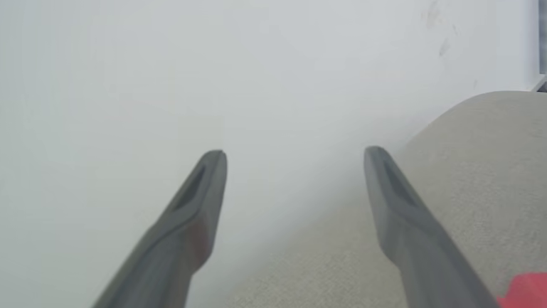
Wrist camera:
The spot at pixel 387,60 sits 62.6 cm from the camera.
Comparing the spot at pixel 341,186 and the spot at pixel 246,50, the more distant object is the spot at pixel 341,186.
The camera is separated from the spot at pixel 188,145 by 47.2 cm.
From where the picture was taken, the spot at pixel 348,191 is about 63.8 cm away.
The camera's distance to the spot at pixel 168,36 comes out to 43.1 cm.
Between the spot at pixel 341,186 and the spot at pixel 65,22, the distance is 46.8 cm.
